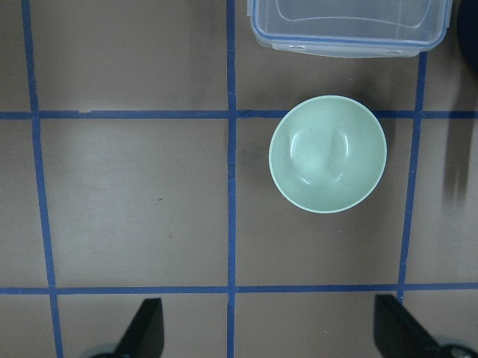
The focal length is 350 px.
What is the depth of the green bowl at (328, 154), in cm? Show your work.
Physical span ~ 13.5 cm
Edge pixels: (327, 95), (327, 212)
Apparent span = 212 - 95 = 117 px
Distance = focal length * physical span / apparent span = 350 * 13.5 / 117 = 40.4 cm
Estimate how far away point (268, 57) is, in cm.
42.7
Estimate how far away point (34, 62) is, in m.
0.42
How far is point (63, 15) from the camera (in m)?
0.41
